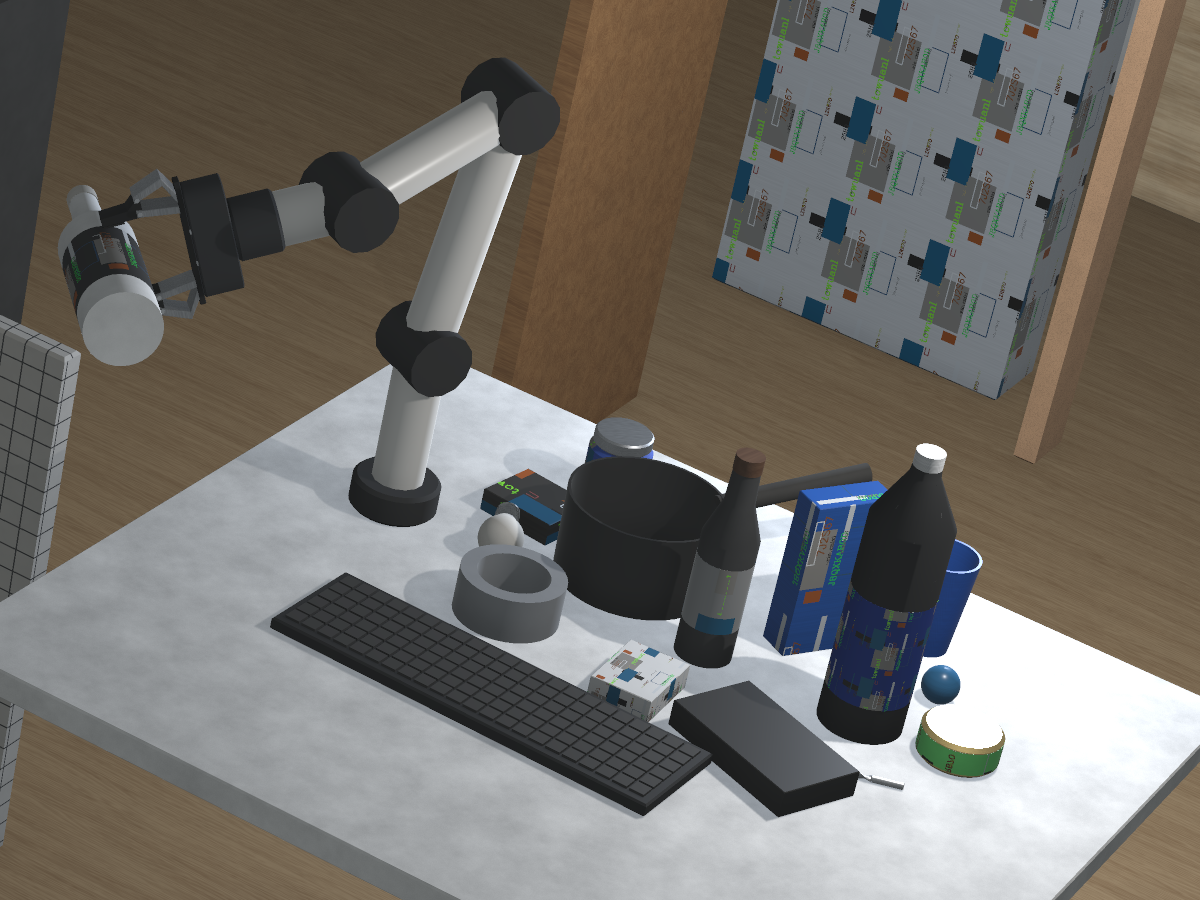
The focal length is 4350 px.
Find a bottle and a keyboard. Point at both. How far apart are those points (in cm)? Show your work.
Bottle: pixel (108, 284), depth ~ 404.0 cm
Keyboard: pixel (493, 693), depth ~ 421.0 cm
Offset across the image ~ 52.5 cm
Depth offset = 421.0 - 404.0 = 17.0 cm
Straight-line distance = sqrt(offset across the image**2 + depth offset**2) = sqrt(52.5**2 + 17.0**2) = 55.2 cm
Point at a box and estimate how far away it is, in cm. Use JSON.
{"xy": [530, 502], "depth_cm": 453.3}
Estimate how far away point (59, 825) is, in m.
5.324
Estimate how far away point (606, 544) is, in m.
4.387
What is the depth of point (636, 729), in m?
4.207
